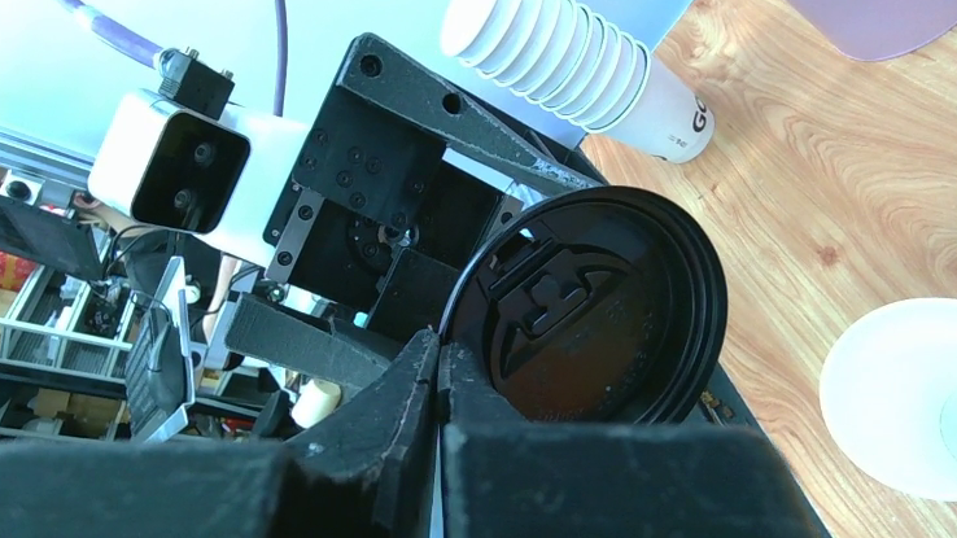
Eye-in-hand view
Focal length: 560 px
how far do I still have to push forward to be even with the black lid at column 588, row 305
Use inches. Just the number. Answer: 0.6
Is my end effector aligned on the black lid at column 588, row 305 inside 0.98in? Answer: No
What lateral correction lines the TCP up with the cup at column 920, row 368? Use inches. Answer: right by 9.8
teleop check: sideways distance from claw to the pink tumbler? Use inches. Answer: right by 11.4
